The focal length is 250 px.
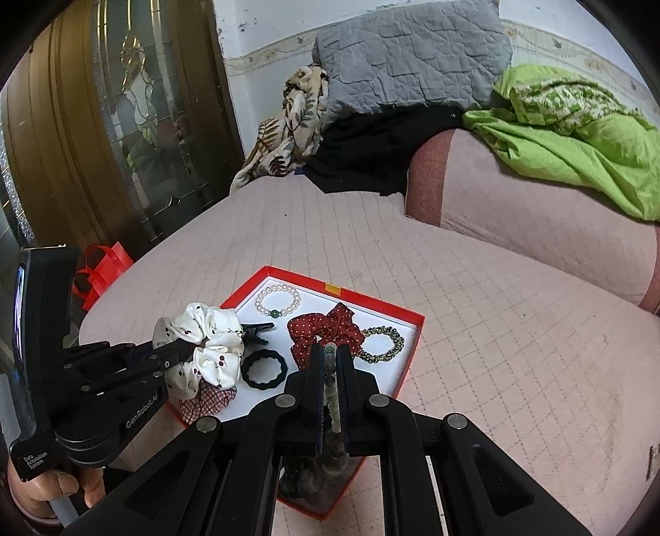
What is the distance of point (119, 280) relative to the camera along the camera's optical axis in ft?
1.637

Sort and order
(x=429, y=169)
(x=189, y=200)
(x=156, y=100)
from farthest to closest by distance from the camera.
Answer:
(x=189, y=200) → (x=156, y=100) → (x=429, y=169)

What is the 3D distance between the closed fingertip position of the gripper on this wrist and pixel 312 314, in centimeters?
18.4

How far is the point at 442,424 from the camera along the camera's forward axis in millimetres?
62

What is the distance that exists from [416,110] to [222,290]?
2.023 feet

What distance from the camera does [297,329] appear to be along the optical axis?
0.296m

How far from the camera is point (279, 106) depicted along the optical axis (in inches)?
34.73

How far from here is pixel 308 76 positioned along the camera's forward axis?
0.591 metres

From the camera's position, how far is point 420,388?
0.258 metres

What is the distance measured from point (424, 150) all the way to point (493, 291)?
1.177 ft

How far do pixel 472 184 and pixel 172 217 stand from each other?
1.071m

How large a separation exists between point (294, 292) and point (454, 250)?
0.309 meters

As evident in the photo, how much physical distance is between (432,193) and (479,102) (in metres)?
0.295

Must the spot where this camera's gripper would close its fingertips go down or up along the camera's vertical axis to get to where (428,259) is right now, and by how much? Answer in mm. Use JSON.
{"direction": "up", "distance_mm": 80}

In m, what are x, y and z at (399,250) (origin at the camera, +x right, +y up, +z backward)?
(0.138, 0.062, -0.452)

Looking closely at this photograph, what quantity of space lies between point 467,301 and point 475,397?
155 mm

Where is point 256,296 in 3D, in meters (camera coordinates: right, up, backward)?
(-0.106, -0.020, -0.380)

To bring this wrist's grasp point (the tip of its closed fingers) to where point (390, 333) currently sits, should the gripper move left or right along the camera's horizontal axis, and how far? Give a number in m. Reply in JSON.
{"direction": "right", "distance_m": 0.081}

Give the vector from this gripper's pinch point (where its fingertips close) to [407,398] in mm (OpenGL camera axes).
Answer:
(90, -92, -121)

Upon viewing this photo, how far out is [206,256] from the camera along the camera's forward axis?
1.658ft

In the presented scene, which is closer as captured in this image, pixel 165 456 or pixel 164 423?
pixel 165 456

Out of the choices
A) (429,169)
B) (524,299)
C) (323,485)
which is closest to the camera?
(323,485)

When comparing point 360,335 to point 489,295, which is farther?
point 489,295

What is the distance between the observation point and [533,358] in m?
0.247

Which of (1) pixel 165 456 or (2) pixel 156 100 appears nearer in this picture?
(1) pixel 165 456

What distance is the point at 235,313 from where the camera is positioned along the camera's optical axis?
0.183m

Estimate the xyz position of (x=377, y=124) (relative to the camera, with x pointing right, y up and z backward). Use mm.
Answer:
(136, 416, -557)
